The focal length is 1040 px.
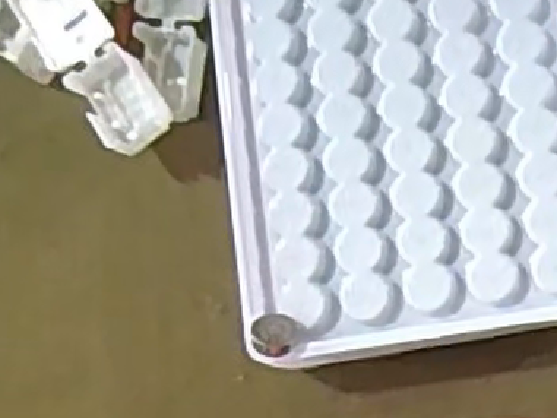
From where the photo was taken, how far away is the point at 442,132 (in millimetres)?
261

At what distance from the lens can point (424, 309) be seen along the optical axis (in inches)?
10.10

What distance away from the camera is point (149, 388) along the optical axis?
29.5 centimetres

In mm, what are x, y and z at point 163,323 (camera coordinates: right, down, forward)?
(-31, 32, 300)

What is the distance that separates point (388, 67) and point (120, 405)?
0.118 m

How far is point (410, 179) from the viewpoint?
26.1 centimetres

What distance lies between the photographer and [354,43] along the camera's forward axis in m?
0.271

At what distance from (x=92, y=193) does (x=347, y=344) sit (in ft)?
0.311

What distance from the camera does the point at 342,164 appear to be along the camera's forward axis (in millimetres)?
267

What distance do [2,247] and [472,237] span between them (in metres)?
0.140

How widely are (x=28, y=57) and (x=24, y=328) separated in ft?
0.249

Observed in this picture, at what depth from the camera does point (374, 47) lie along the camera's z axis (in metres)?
0.269

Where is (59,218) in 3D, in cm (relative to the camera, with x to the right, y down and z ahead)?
(-6.1, 0.3, 31.4)

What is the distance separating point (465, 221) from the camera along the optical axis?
25.6cm

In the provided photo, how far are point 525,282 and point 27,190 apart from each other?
5.91 inches

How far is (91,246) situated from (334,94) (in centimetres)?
8.7

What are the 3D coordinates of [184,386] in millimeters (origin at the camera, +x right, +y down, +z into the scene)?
(-24, 48, 292)

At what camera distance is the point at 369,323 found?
25.9 cm
